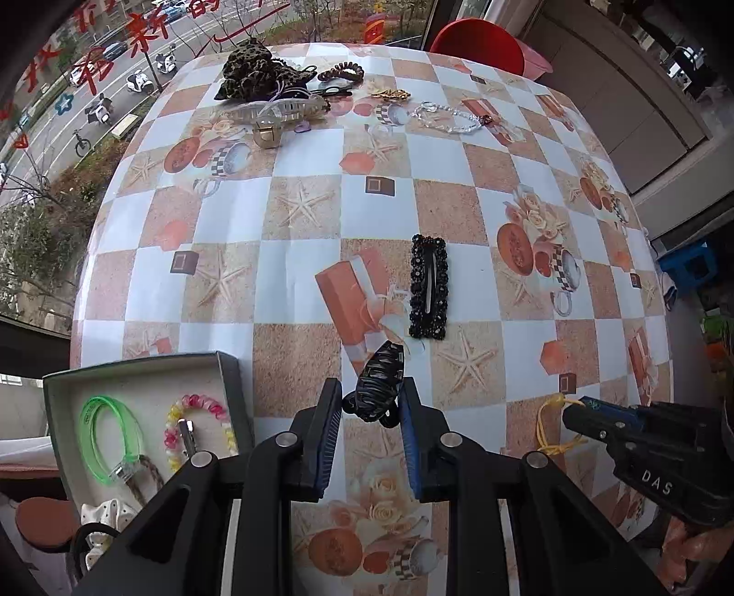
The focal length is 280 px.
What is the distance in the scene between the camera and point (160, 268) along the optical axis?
189 mm

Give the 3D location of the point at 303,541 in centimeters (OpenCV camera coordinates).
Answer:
(-5.0, 17.4, 15.9)

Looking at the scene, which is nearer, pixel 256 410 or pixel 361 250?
pixel 256 410

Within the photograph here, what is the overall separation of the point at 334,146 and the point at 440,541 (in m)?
0.36

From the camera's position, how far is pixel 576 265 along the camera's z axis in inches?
9.49

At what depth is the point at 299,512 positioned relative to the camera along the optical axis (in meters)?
0.17

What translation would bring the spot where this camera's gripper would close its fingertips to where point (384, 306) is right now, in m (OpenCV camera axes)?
(0.010, -0.040, 0.077)

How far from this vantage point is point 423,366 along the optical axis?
7.90 inches

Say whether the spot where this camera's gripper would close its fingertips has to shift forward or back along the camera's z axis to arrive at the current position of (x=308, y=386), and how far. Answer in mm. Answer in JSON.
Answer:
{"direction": "forward", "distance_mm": 58}

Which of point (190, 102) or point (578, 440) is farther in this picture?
point (190, 102)

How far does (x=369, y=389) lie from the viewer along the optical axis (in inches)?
4.46

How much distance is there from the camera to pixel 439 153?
250 mm

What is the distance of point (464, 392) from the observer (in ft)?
0.66

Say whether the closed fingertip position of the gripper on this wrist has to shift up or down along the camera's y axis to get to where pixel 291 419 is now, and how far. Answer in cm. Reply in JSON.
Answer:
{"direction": "down", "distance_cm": 3.9}

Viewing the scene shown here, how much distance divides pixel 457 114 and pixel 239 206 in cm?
27.5

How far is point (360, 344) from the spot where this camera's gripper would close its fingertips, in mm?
70

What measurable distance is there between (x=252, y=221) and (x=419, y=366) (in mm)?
176

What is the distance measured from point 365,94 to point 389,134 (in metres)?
0.08

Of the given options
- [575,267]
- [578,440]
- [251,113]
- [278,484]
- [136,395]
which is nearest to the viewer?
[278,484]

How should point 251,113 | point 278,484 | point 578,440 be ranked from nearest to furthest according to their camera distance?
point 278,484 < point 578,440 < point 251,113

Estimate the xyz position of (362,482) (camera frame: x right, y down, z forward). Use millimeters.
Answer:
(-6, 121, 177)

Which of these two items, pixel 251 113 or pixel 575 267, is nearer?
pixel 251 113

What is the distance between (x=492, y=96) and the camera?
30.0 cm

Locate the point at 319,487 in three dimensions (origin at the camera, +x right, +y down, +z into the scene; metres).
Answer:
(-0.014, 0.049, 0.068)

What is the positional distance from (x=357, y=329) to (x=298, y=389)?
0.06 m

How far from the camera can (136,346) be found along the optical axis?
0.17 m

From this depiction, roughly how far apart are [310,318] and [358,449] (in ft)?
0.32
